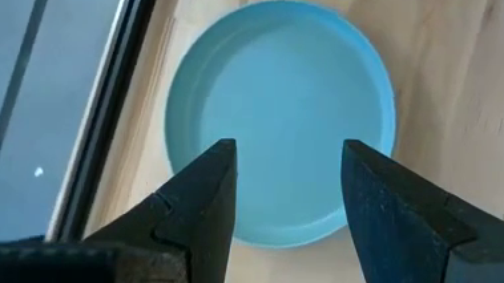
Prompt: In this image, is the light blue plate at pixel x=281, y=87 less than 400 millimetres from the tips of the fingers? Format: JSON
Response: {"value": true}

